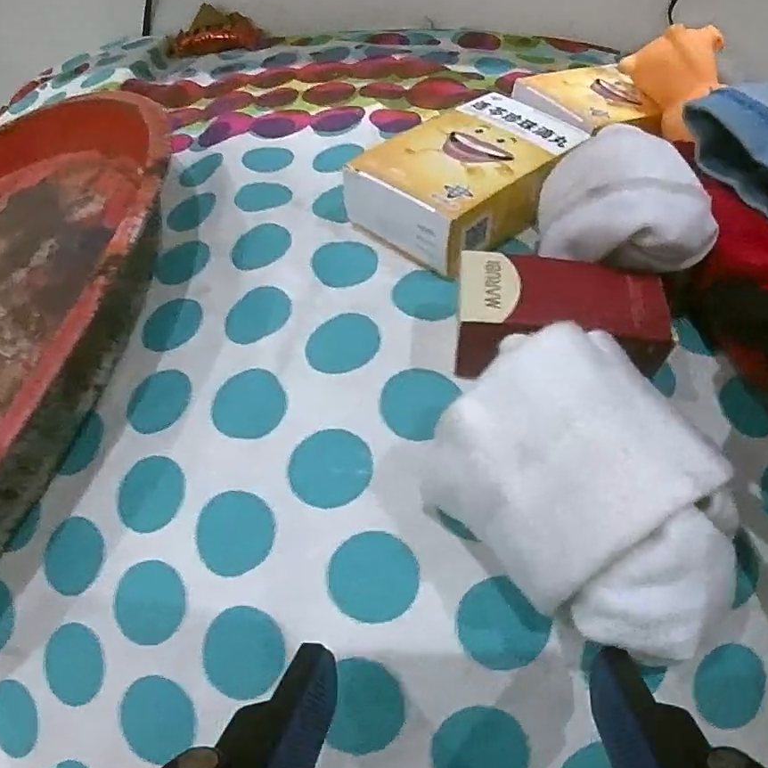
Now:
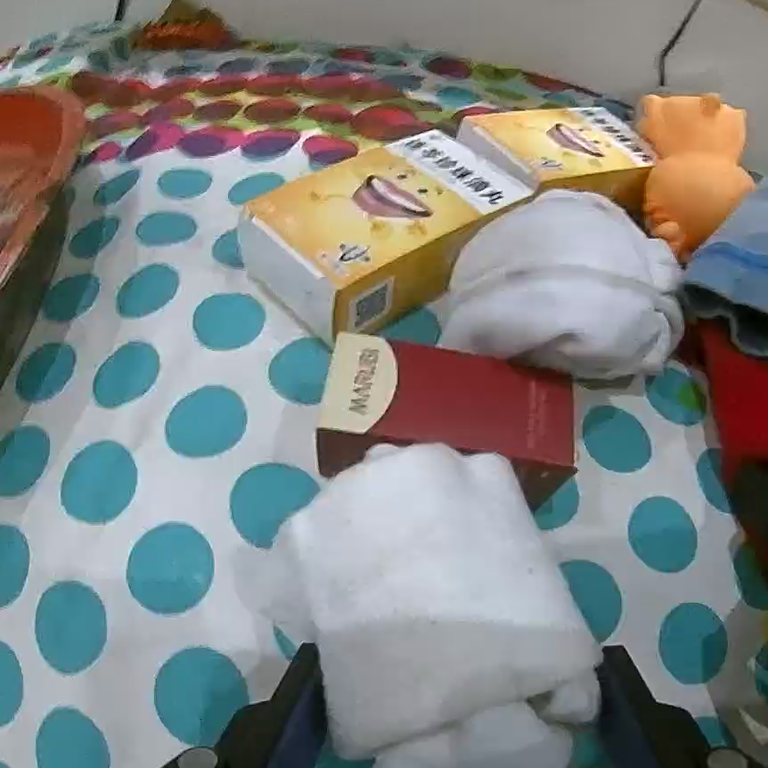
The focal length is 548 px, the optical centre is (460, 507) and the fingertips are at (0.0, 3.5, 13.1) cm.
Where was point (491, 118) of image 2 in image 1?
[538, 78]
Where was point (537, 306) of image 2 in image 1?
[616, 211]
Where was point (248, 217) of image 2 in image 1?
[353, 172]
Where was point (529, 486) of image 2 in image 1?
[640, 362]
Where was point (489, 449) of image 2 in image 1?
[607, 329]
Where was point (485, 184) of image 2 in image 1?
[550, 132]
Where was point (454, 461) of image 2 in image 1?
[582, 329]
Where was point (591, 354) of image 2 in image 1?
[666, 244]
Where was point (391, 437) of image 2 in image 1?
[524, 325]
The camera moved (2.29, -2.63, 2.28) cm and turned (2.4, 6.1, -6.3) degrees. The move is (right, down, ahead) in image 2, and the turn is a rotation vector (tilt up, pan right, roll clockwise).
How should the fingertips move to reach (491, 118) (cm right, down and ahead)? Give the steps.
In image 1: (538, 78)
Lens distortion: too large to triangulate
Depth by eye ≈ 18.4 cm
Right of the camera ≈ 1.3 cm
Down from the camera ≈ -16.1 cm
Offset = (right, down, depth) − fingertips = (1.3, -16.1, 18.4) − (0.0, 3.5, 13.1) = (1.3, -19.6, 5.3) cm
Is that point where the fingertips would close? no
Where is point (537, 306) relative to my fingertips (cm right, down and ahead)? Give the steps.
In image 1: (616, 211)
Lens distortion: too large to triangulate
Depth by eye ≈ 12.1 cm
Right of the camera ≈ 1.8 cm
Down from the camera ≈ -4.7 cm
Offset = (right, down, depth) − fingertips = (1.8, -4.7, 12.1) − (0.0, 3.5, 13.1) = (1.8, -8.2, -1.0) cm
Is that point where the fingertips would close? no
